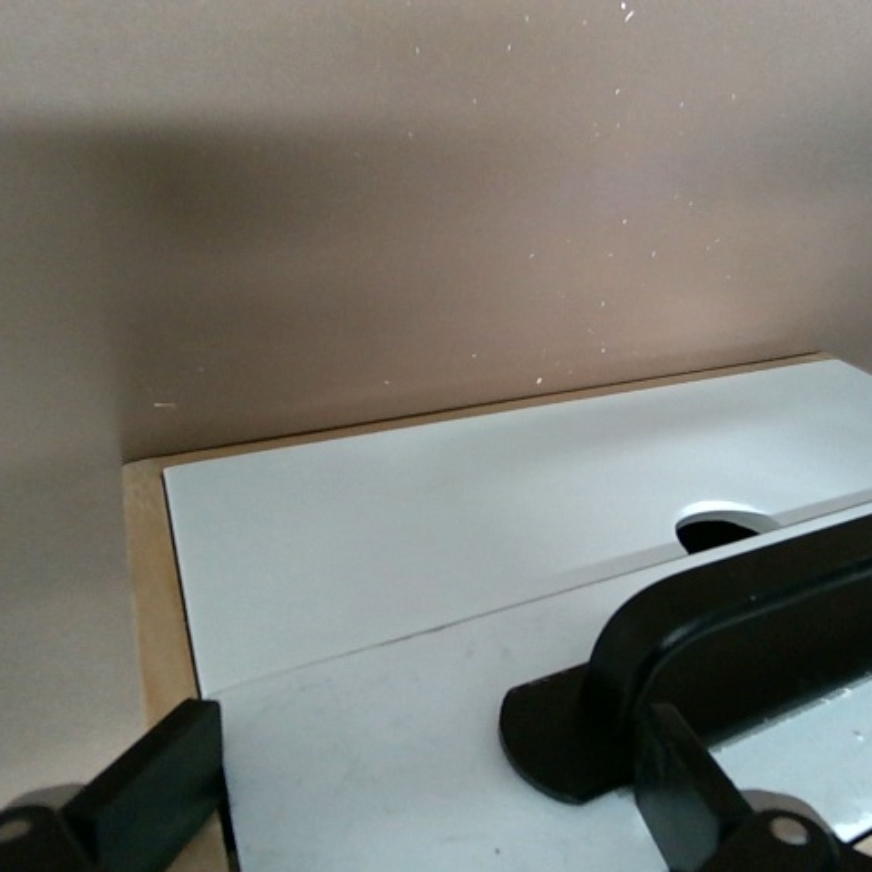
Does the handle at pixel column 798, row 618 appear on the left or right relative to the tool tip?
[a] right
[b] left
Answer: a
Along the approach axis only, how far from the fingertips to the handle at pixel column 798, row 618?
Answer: 20 mm.
